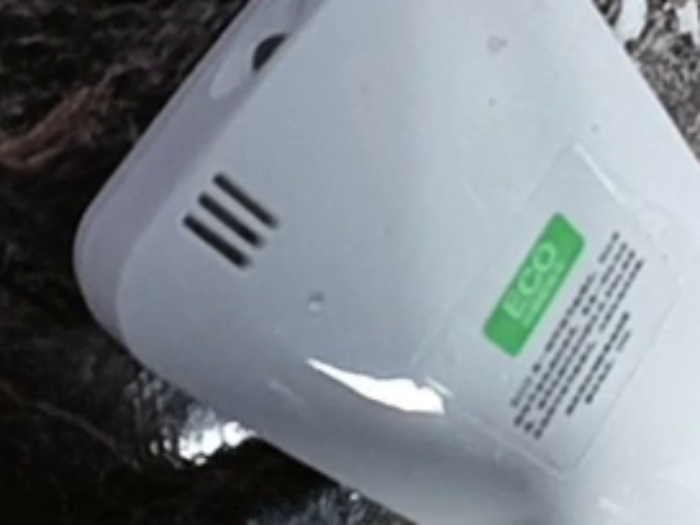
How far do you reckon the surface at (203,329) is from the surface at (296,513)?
Straight line: 41 millimetres.
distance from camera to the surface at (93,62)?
Approximately 79 millimetres.
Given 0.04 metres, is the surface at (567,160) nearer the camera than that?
nope
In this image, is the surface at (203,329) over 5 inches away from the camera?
nope
